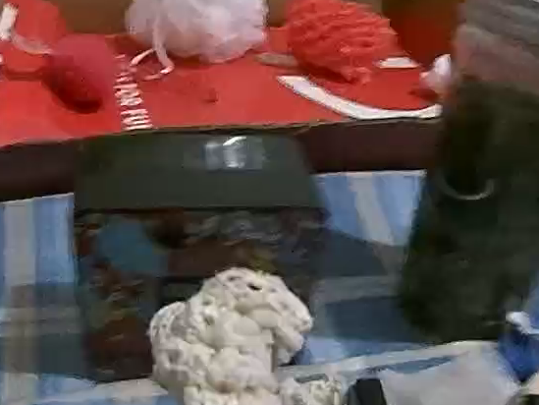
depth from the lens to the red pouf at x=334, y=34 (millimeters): 396
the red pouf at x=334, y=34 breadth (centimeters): 7.6
